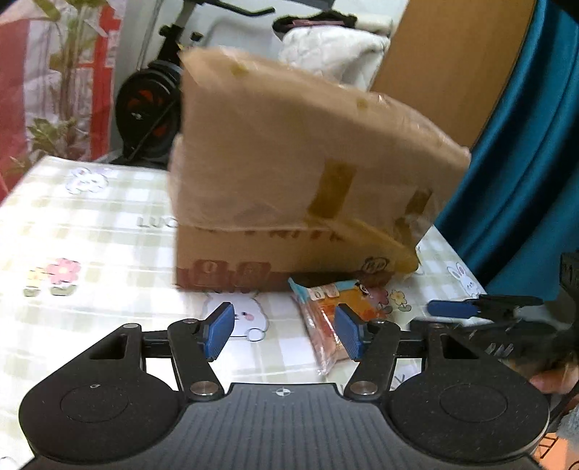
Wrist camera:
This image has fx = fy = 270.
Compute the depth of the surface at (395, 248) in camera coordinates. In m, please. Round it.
0.27 m
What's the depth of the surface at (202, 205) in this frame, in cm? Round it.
19 cm
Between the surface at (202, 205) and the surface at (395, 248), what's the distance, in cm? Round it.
20 cm
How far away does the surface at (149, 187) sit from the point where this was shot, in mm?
351 mm
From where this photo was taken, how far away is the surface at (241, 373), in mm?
212 mm
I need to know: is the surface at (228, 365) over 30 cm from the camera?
nope
